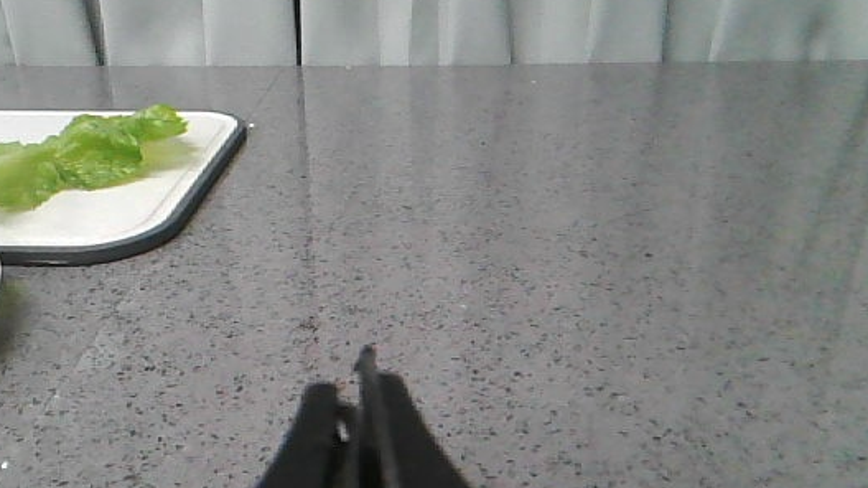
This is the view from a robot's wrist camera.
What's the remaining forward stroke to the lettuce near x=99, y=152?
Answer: 35.7 cm more.
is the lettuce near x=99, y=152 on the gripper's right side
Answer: No
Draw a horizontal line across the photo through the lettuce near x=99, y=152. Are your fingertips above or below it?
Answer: In the photo, the fingertips are below the lettuce near x=99, y=152.
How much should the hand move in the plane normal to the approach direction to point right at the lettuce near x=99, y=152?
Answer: Shift 14.6 cm left and 5.8 cm down.
